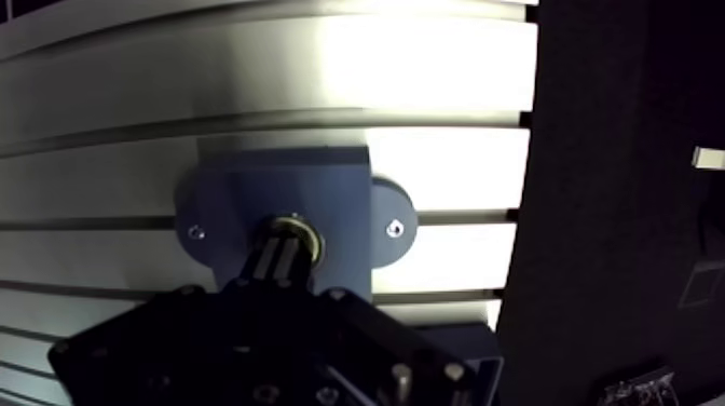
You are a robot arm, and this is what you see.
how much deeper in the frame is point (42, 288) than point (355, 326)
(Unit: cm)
11.3
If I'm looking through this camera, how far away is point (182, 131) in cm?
18.2
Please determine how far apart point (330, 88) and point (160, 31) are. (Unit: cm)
8.4
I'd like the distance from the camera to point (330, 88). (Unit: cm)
17.1
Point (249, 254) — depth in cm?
17.9
